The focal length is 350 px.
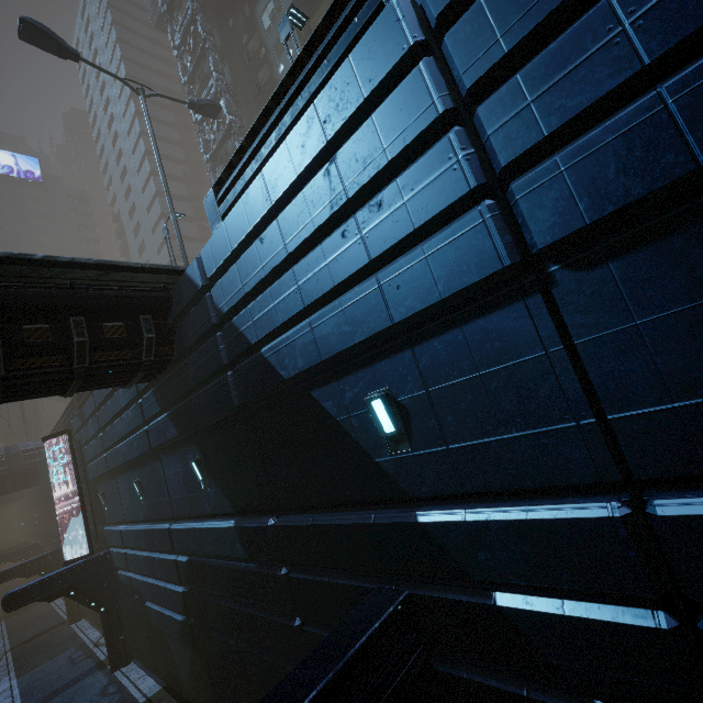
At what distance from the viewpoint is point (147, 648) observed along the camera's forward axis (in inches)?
571

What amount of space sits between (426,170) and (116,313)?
7.72 meters

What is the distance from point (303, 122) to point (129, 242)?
57487 millimetres

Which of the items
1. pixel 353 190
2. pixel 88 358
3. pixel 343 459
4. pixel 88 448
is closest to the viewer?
pixel 353 190

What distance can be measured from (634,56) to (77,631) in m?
33.5

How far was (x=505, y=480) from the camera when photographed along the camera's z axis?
399 cm

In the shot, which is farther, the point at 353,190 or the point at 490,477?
the point at 353,190

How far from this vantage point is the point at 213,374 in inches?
316

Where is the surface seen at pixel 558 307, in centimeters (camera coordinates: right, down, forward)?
(216, -46, 366)

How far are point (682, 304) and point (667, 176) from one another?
3.35 feet

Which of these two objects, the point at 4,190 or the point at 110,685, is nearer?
the point at 110,685

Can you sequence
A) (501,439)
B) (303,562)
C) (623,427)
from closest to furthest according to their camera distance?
1. (623,427)
2. (501,439)
3. (303,562)

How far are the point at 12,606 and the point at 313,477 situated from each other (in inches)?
663

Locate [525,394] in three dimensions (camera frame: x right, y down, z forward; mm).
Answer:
(1861, 464, 3758)

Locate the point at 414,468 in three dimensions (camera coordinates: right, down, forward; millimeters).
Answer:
(863, 1598, 4801)

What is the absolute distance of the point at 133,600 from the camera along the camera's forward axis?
47.5 ft

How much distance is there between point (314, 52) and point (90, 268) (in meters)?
6.16

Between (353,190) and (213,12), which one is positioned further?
(213,12)

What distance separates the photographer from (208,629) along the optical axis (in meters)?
9.66

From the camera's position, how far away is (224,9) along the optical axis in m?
29.2

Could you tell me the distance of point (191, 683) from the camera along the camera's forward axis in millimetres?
11438

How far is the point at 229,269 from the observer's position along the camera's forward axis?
723cm

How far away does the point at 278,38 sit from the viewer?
26359 millimetres
